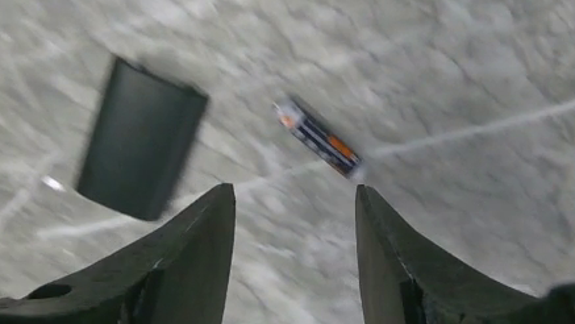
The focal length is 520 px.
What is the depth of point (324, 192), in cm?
21.4
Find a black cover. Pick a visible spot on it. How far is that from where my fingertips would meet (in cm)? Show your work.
Where the fingertips would meet: pixel (291, 198), depth ≈ 14.9 cm
Black cover: pixel (149, 116), depth ≈ 19.9 cm
Forward = object depth − fingertip depth = 19.9 − 14.9 = 5.0 cm
Right of the fingertips ≈ -5.6 cm
Down from the fingertips ≈ -2.5 cm
Straight-line distance = √(forward² + right² + down²) = √(5.0² + (-5.6)² + (-2.5)²) = 7.9 cm
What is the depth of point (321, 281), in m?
0.235
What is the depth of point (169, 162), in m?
0.207
